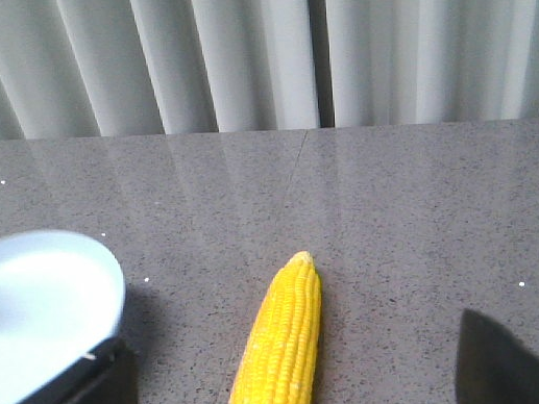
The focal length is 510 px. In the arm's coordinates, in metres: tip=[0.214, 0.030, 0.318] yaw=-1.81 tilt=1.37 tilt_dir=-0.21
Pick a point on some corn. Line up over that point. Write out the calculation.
Corn: pixel (270, 395)
Going straight down, the gripper lands: below the picture
Error right in the picture ≈ -0.040 m
Error up in the picture ≈ 0.128 m
Picture right, in the arm's axes = (cos(yaw), sin(yaw)) = (cos(-1.81), sin(-1.81)) = (-0.237, -0.972)
Picture up, in the arm's axes = (-sin(yaw), cos(yaw)) = (0.972, -0.237)
Move = error right × picture right + error up × picture up = -0.040 × (-0.237, -0.972) + 0.128 × (0.972, -0.237) = (0.134, 0.009) m
Goal = tip + move = (0.214, 0.030) + (0.134, 0.009) = (0.348, 0.039) m
Length of the move = √(0.134² + 0.009²) = 0.134 m
Already lined up (within 0.02 m)? 0.134 ≥ 0.02, so no
